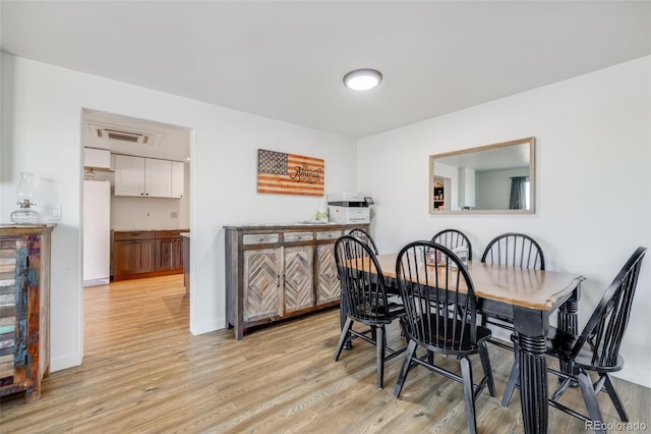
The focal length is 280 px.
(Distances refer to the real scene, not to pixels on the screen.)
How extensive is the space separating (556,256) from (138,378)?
3.49 m

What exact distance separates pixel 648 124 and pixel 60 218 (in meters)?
4.48

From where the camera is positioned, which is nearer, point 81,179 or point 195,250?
point 81,179

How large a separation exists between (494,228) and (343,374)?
204 cm

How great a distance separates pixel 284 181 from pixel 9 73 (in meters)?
2.40

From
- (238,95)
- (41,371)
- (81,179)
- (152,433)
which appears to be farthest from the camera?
(238,95)

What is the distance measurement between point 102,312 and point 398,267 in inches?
145

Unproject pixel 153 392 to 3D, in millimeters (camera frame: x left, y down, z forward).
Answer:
(1157, 1178, 1892)

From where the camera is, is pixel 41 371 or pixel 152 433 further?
pixel 41 371

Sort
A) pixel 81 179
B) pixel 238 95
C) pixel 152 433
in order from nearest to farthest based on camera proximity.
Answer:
pixel 152 433 < pixel 81 179 < pixel 238 95

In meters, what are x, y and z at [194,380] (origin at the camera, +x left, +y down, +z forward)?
(0.94, 1.18, 2.03)

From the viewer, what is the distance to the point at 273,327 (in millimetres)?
3006

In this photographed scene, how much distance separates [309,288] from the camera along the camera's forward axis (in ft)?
10.6

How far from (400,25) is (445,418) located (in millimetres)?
2383

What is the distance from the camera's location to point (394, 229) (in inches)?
149

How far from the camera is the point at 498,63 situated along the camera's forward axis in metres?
2.17

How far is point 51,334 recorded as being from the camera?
2.17 meters

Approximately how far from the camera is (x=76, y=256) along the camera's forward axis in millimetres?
2275

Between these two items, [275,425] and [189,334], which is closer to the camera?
[275,425]

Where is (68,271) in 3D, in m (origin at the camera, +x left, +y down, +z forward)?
(2.05, 0.43, 2.25)

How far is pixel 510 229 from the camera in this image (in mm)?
2734

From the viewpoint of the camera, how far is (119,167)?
17.0 feet

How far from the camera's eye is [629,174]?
2113mm
